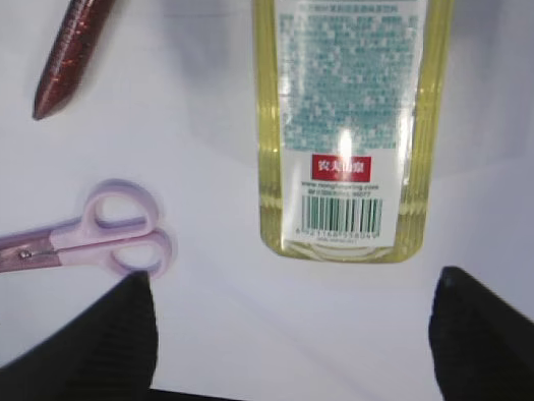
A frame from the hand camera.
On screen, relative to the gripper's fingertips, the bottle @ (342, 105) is higher.
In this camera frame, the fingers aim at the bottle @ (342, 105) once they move up.
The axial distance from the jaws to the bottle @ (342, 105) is 0.040 meters.
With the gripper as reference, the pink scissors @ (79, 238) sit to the left.
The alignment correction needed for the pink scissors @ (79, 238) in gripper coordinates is 0.102 meters left and 0.056 meters down.
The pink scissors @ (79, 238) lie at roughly 0.247 meters from the camera.
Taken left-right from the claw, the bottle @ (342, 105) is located 0.016 meters right.
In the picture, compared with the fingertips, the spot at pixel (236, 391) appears lower.
